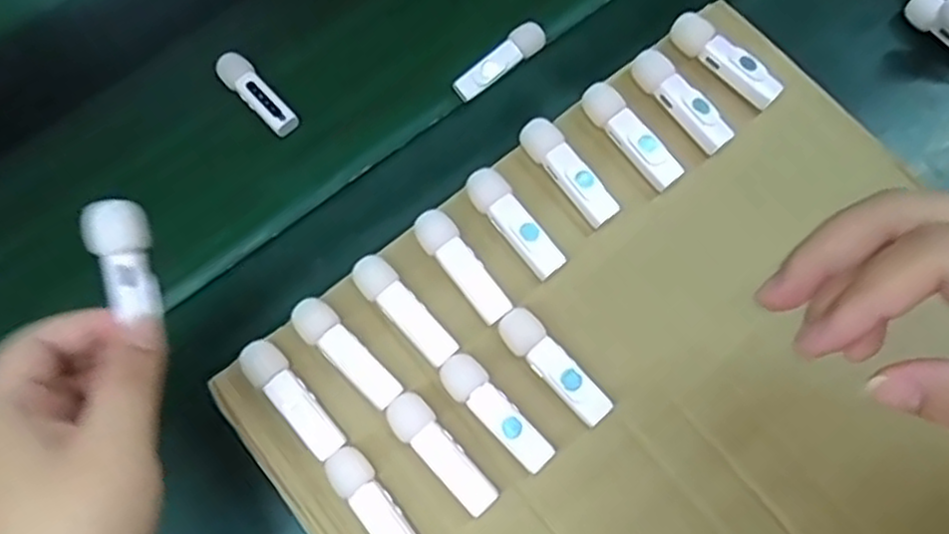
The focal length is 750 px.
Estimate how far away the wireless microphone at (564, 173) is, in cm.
38.2
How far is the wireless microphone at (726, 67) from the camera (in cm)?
39.7
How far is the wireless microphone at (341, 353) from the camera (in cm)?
36.0
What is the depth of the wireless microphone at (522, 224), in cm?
37.6
